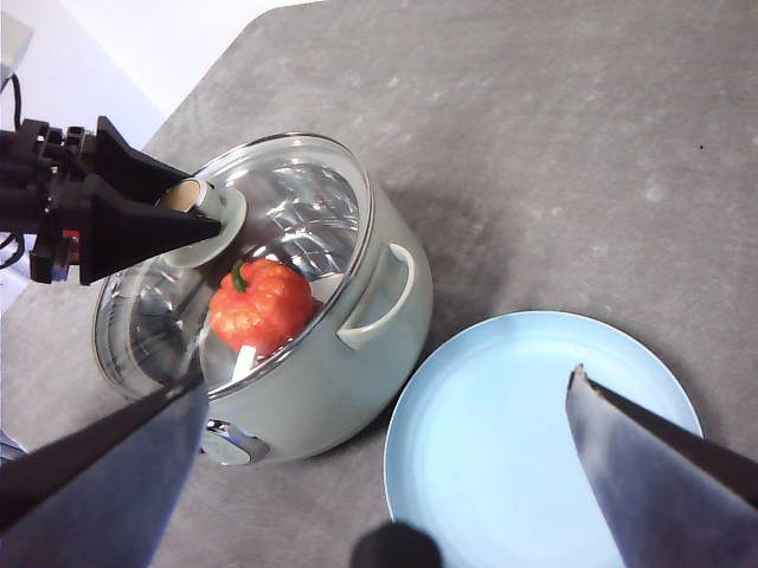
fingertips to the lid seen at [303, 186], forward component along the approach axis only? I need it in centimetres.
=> Approx. 33.4 centimetres.
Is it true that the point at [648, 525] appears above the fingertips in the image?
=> No.
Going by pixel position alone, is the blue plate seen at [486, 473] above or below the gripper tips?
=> In the photo, the blue plate seen at [486, 473] is below the gripper tips.
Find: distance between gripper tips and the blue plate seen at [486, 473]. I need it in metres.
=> The gap is 0.053 metres.
